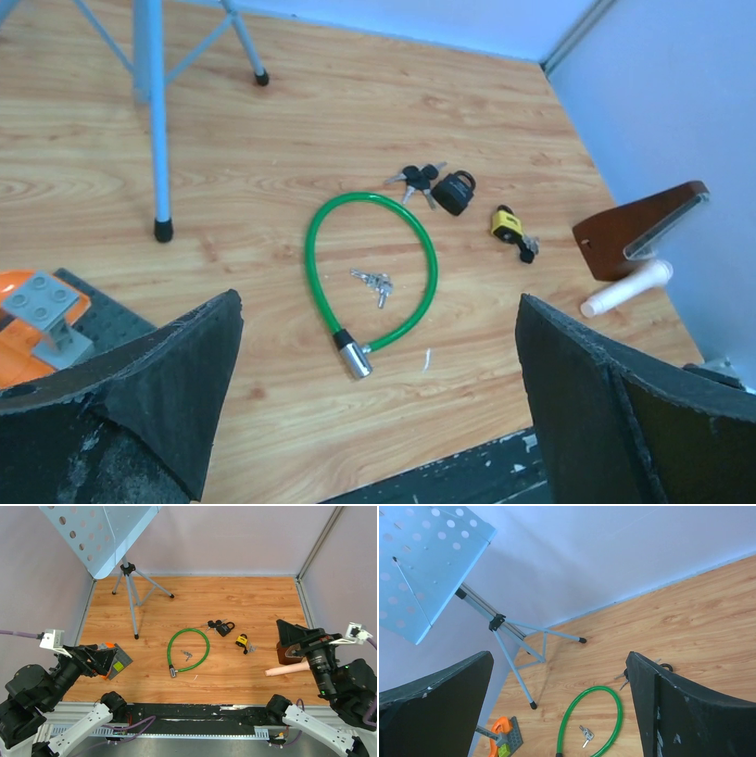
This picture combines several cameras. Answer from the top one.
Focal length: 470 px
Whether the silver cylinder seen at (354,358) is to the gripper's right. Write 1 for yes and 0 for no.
0

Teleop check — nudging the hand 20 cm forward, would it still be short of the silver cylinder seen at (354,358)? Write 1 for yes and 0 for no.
0

